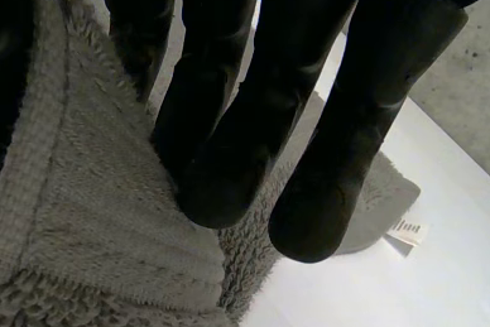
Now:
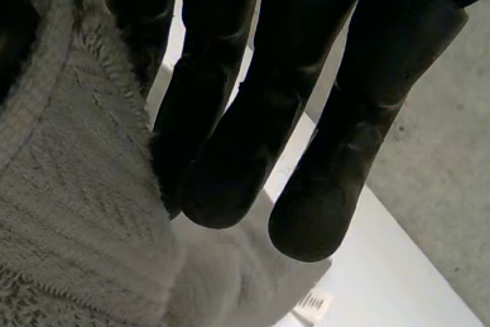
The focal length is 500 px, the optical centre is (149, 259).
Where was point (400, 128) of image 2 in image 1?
[474, 55]
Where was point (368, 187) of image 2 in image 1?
[437, 125]
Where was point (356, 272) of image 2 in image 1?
[443, 203]
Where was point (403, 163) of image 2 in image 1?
[478, 94]
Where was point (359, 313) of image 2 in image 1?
[454, 244]
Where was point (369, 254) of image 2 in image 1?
[452, 188]
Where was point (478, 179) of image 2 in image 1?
out of view
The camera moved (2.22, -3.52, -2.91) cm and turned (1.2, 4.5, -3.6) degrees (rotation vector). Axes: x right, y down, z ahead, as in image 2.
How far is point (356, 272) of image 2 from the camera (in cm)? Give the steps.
Match in image 1: (443, 203)
Lens distortion: small
Without the rotation = (443, 203) rotated by (-1.2, -4.5, 3.6) degrees = (394, 232)
Shift in y = 232 − 272 = -40 px
Pixels from centre = 232 − 259 = -27 px
Depth = (focal length × move down − pixels from centre × move ahead) / shift = (500 × (-3.52) − (-27) × (-2.91)) / (-40) = (-1760 − 78.57) / (-40) = -1838.57 / (-40) = 46.0 cm
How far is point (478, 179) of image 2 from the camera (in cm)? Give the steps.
Match in image 1: out of view, so can't triangulate
Depth by eye ≈ 60.2 cm
